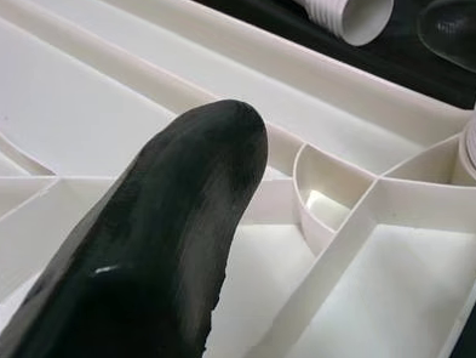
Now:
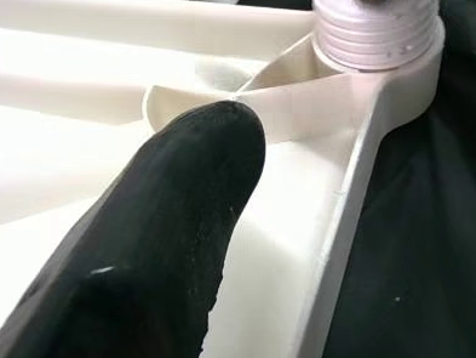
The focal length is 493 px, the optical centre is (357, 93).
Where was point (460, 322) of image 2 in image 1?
out of view
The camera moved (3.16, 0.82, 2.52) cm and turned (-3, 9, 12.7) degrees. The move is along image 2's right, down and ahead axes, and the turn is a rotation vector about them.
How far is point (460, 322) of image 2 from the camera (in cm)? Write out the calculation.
Match in image 1: out of view, so can't triangulate
Depth by eye ≈ 17.3 cm
